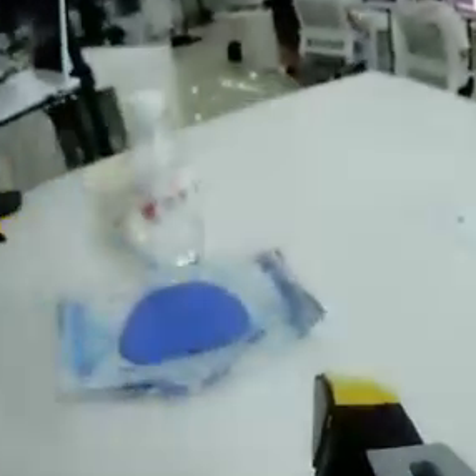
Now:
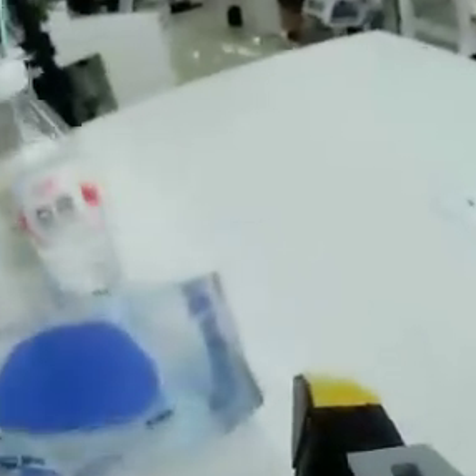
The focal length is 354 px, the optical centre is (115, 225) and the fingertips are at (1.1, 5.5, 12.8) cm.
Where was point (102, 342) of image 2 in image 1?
[202, 294]
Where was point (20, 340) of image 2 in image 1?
[137, 299]
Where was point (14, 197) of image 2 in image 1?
[141, 186]
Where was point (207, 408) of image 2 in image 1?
[287, 325]
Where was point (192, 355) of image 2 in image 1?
[270, 296]
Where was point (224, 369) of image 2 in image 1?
[294, 301]
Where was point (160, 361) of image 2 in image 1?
[248, 303]
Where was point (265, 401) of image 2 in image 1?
[326, 314]
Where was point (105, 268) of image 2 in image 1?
[197, 245]
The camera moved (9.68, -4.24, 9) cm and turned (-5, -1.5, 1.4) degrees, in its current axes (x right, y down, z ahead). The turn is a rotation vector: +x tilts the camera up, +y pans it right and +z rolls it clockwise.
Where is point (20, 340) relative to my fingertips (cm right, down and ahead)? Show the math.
In image 1: (137, 299)
Lens distortion: small
Corrected for the turn = (137, 299) rotated by (5, 1.5, -1.4) degrees = (147, 267)
Parallax in x = 147 - 20 = 127 px
Pixels from centre = 147 - 115 = 32 px
Depth = (focal length * move right - pixels from centre * move ahead) / parallax = (354 * 9.68 - 32 * 9) / 127 = (3426.72 - 288) / 127 = 3138.72 / 127 = 24.7 cm
Right of the camera ≈ -7.0 cm
Down from the camera ≈ 8.5 cm
Offset = (right, down, depth) - fingertips = (-7.0, 8.5, 24.7) - (1.1, 5.5, 12.8) = (-8.1, 3.0, 11.9) cm
Between the fingers? no
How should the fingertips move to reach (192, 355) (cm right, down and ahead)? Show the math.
In image 1: (270, 296)
Lens distortion: large, but it mostly cancels out here
Corrected for the turn = (270, 296) rotated by (5, 1.5, -1.4) degrees = (280, 261)
Parallax in y = 261 - 355 = -94 px
Pixels from centre = 261 - 225 = 36 px
Depth = (focal length * move down - pixels from centre * move ahead) / parallax = (354 * (-4.24) - 36 * 9) / (-94) = (-1500.96 - 324) / (-94) = -1824.96 / (-94) = 19.4 cm
Right of the camera ≈ 4.5 cm
Down from the camera ≈ 7.6 cm
Offset = (right, down, depth) - fingertips = (4.5, 7.6, 19.4) - (1.1, 5.5, 12.8) = (3.4, 2.1, 6.6) cm
Between the fingers? no
